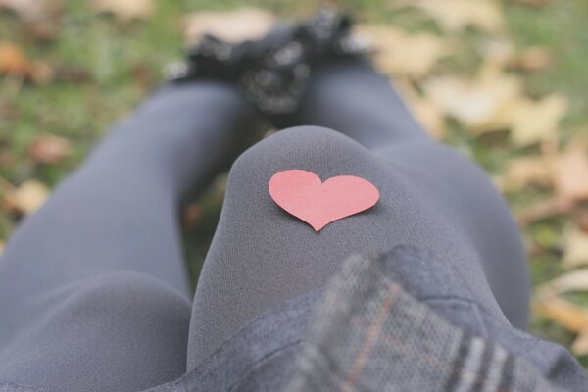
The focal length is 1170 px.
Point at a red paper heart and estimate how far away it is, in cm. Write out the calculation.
Location: (321, 196)
Edge pixels: (269, 192), (377, 200)
Span in the image = √((377 − 269)² + (200 − 192)²) = 108 px
Actual span ≈ 7.1 cm
Distance = focal length × actual span / span in the image = 1170 × 7.1 / 108 = 76.9 cm
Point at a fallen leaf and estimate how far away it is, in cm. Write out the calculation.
Location: (476, 98)
Edge pixels: (425, 94), (518, 99)
Span in the image = √((518 − 425)² + (99 − 94)²) = 93 px
Actual span ≈ 11.5 cm
Distance = focal length × actual span / span in the image = 1170 × 11.5 / 93 = 144.7 cm
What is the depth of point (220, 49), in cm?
134.1
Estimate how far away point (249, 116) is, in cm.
135.2
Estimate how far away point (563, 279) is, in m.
1.171
